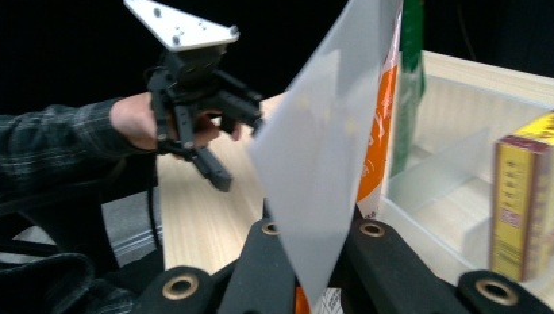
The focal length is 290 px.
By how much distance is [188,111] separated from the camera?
0.28m

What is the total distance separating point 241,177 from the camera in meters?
0.40

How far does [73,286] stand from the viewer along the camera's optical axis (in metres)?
0.32

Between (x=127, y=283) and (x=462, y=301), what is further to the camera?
(x=127, y=283)

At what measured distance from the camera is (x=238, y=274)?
0.190ft

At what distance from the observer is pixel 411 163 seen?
0.35m

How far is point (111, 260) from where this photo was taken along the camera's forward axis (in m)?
0.48

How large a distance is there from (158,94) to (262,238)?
0.24 metres

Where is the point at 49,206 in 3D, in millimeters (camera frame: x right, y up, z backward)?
(-316, -69, -404)

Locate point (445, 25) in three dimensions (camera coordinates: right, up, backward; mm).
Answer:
(718, 562, -1246)

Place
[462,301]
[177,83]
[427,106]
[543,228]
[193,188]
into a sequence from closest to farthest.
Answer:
[462,301], [543,228], [177,83], [427,106], [193,188]

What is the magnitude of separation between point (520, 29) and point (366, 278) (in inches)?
59.40

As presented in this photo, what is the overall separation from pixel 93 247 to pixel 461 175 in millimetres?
519

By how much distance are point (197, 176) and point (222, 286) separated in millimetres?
382

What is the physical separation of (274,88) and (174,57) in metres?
0.88

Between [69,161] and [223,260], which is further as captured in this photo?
[69,161]

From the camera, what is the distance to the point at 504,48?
1201 millimetres

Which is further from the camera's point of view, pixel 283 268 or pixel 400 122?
pixel 400 122

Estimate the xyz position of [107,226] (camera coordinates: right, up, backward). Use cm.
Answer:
(-79.4, -32.6, -136.6)

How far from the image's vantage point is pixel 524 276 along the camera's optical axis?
0.19 metres

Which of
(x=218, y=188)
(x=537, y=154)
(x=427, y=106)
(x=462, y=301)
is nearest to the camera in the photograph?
(x=462, y=301)

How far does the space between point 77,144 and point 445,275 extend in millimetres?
405

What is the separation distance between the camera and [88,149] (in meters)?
0.35
